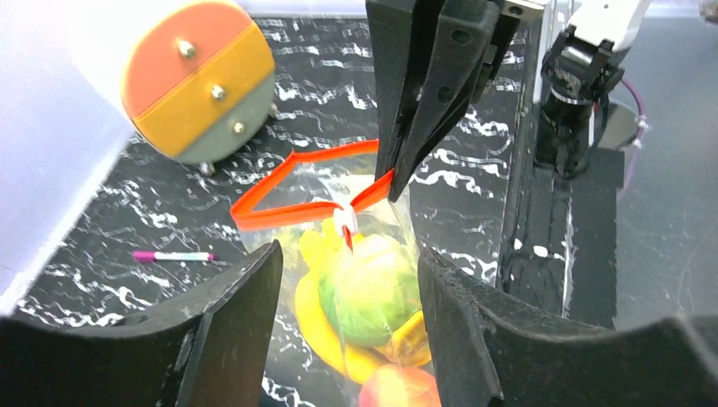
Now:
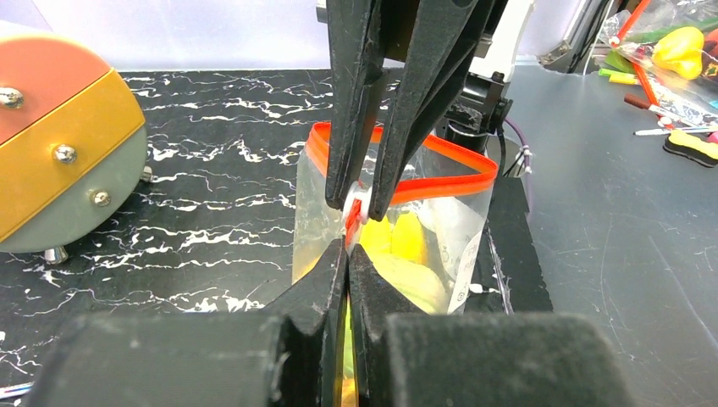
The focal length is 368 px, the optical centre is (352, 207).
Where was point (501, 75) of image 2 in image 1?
[610, 44]
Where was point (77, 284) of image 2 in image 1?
[220, 192]
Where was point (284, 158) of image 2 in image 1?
hidden
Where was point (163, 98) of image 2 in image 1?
[292, 43]
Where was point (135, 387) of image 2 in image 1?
on the gripper
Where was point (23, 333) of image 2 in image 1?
[186, 220]
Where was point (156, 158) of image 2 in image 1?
[281, 96]
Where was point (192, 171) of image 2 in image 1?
[308, 110]
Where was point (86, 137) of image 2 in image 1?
[233, 81]
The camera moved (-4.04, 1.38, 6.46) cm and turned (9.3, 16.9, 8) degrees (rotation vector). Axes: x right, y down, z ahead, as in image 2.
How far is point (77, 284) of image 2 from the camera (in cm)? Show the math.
In image 1: (220, 192)
Lens distortion: small
Corrected for the turn = (220, 192) rotated by (-9.3, -16.9, -8) degrees = (79, 286)
Disparity in x = 79 − 77 = 2 px, too small to triangulate
Depth by eye ≈ 45.2 cm
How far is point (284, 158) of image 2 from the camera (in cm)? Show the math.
In image 1: hidden, so can't triangulate
Depth by eye ≈ 57.7 cm
